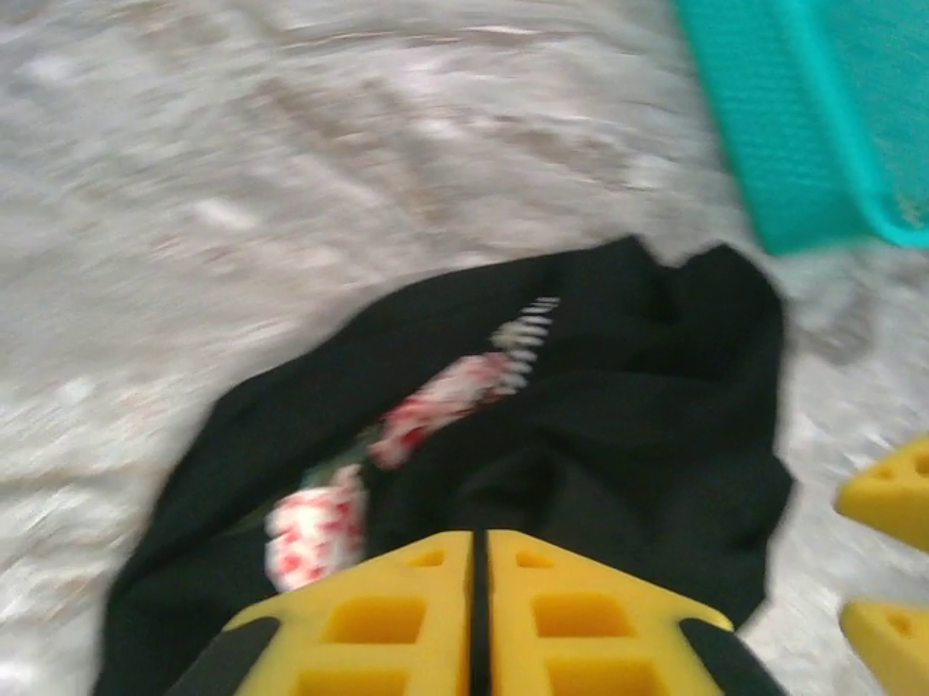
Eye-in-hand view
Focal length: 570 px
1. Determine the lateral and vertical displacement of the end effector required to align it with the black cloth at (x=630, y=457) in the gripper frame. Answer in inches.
The sideways and vertical offset from the gripper's axis to the black cloth at (x=630, y=457) is 2.6 in to the right and 3.1 in down.
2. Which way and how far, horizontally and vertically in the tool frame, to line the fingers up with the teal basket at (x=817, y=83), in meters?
The gripper should go 0.229 m to the right and 0.070 m up.
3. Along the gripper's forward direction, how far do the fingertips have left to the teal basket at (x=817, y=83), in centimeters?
About 35.6 cm.
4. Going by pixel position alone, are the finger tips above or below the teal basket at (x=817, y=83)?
The finger tips appear below the teal basket at (x=817, y=83) in the 2D image.
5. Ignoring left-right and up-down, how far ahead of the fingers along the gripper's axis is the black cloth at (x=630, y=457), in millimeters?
Estimated 138 mm.
